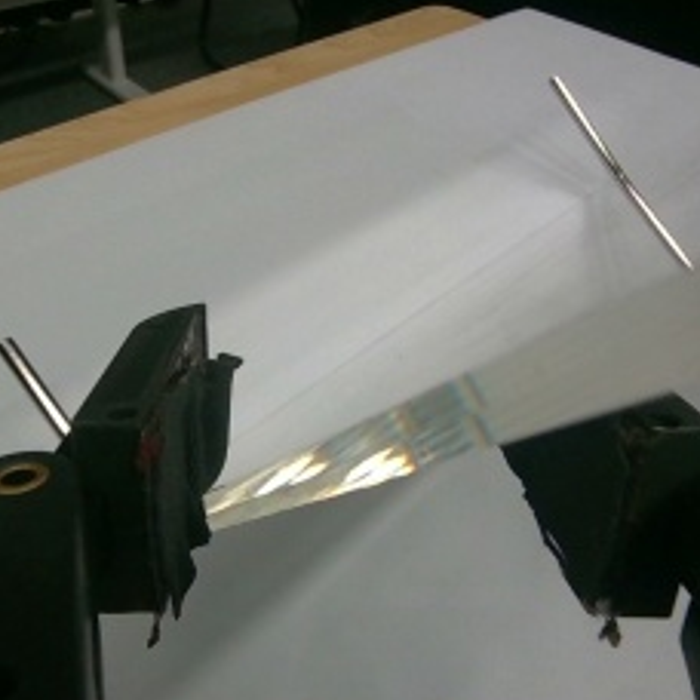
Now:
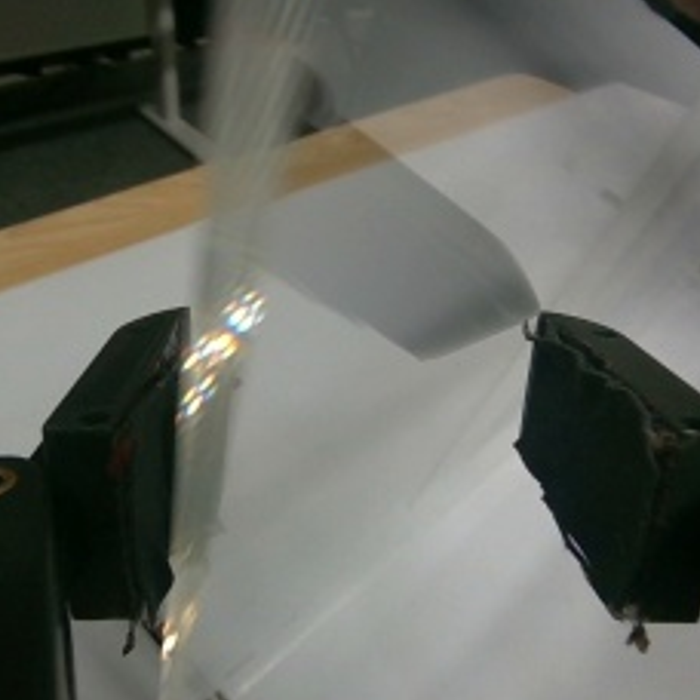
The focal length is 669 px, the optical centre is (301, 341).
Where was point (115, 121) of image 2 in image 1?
[59, 83]
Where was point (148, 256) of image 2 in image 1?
[74, 179]
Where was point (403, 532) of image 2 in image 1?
[302, 393]
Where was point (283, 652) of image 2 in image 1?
hidden
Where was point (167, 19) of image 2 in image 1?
out of view
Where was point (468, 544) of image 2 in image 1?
[358, 399]
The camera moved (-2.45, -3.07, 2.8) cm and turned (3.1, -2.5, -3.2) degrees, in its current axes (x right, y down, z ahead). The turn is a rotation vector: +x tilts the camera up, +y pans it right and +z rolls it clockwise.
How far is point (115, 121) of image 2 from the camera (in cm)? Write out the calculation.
In image 1: (59, 83)
Lens distortion: small
Without the rotation = (59, 83) rotated by (-3.1, 2.5, 3.2) degrees = (109, 115)
Disparity in x = 109 - 115 = -6 px, too small to triangulate
Estimated depth ≈ 193.4 cm
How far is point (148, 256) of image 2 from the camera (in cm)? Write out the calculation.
In image 1: (74, 179)
Lens distortion: small
Without the rotation = (74, 179) rotated by (-3.1, 2.5, 3.2) degrees = (117, 207)
Disparity in y = 207 - 256 = -49 px
Pixels from centre = 207 - 341 = -134 px
Depth = (focal length · move down - pixels from centre · move ahead) / disparity = (669 · (-3.07) - (-134) · 2.8) / (-49) = (-2053.83 - (-375.2)) / (-49) = -1678.63 / (-49) = 34.3 cm
